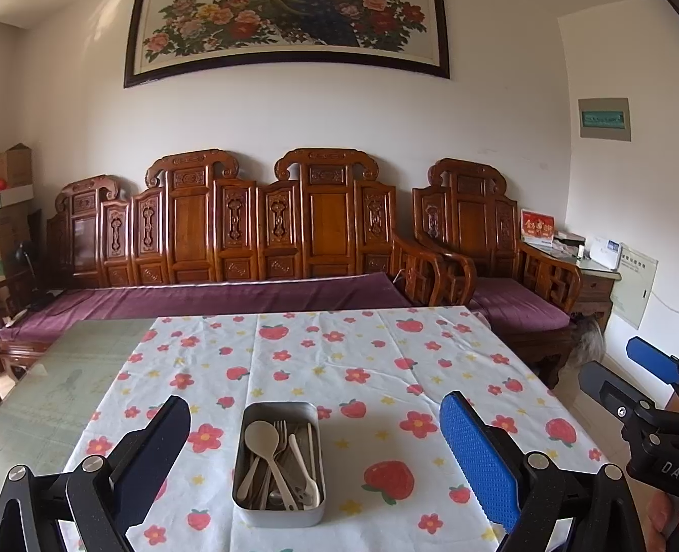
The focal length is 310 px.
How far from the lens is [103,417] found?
0.443 metres

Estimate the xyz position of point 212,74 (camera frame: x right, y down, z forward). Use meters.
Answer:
(-0.639, -1.094, 1.303)

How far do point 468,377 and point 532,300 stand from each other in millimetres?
944

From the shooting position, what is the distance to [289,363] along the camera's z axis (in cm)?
68.7

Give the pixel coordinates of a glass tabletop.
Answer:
[48, 401]

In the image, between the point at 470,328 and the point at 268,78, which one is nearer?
the point at 470,328

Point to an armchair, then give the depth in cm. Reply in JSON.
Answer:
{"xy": [484, 248], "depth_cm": 166.3}

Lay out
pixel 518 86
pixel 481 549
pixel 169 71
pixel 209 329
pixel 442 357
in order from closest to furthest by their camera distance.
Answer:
pixel 481 549
pixel 442 357
pixel 209 329
pixel 169 71
pixel 518 86

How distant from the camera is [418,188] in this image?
1.596 metres

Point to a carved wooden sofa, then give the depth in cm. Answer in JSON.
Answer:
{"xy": [266, 228], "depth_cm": 151.0}

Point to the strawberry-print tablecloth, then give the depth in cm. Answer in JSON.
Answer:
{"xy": [367, 370], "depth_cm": 66.9}

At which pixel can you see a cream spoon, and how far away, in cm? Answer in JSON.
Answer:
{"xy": [261, 441], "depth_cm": 43.1}

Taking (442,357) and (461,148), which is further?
(461,148)

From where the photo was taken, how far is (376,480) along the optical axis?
398 mm

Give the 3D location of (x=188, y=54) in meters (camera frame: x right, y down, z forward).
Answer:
(-0.765, -1.227, 1.221)

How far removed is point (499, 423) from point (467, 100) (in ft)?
5.639

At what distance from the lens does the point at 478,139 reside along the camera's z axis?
159.1cm

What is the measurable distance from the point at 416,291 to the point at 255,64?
4.581 ft

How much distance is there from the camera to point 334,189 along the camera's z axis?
153.3 cm

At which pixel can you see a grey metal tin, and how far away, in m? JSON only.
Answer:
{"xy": [279, 515], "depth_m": 0.292}

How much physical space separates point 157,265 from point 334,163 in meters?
1.054

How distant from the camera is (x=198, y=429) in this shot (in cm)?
46.5

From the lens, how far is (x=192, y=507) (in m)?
0.315
